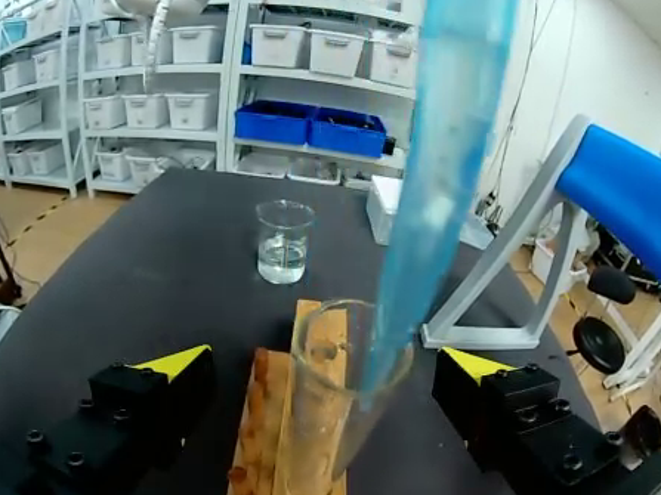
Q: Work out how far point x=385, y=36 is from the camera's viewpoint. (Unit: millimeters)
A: 1310 millimeters.
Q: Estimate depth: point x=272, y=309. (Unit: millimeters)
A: 334 millimeters.
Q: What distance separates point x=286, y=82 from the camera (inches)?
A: 77.3 inches.
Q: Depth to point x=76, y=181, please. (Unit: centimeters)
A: 183.0 centimeters.
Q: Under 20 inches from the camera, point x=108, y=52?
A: No.
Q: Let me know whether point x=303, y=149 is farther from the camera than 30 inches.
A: Yes.
